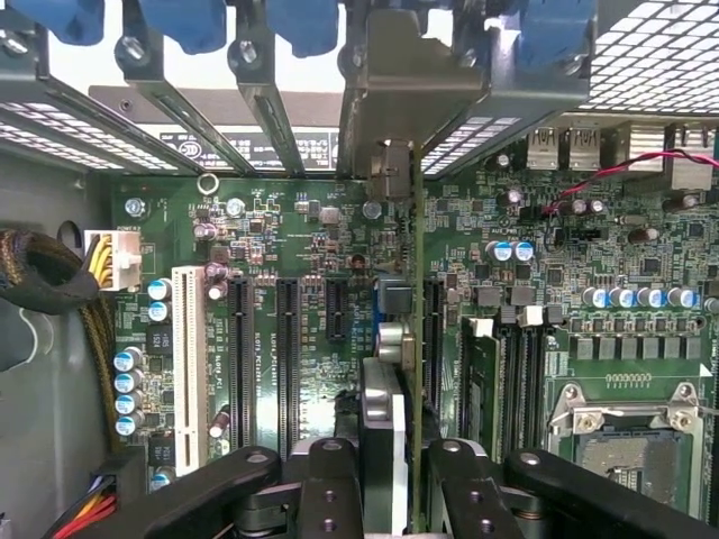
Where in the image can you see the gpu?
(417, 337)

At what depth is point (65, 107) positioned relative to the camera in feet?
0.311

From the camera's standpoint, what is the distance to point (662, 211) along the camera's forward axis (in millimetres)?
200

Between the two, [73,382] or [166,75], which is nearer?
[166,75]

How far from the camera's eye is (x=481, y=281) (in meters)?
0.197

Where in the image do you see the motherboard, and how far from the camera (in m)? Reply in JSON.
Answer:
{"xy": [303, 246], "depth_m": 0.191}

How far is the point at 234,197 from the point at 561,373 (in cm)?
16.5

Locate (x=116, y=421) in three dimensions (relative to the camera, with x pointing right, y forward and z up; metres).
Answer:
(-0.100, 0.182, -0.061)

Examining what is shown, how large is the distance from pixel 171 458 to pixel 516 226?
18.1cm

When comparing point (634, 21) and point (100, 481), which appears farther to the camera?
point (100, 481)

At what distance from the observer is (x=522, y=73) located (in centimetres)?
8.3

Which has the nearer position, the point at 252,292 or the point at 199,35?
the point at 199,35

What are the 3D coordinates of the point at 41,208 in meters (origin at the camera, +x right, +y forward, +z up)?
(-0.109, 0.151, 0.023)

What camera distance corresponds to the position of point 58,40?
0.077m

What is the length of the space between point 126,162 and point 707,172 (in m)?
0.218

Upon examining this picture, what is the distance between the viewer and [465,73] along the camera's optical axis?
0.275 feet

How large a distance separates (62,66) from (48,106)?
17mm

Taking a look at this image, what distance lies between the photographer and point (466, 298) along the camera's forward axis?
196 millimetres

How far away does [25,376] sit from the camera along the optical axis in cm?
14.5
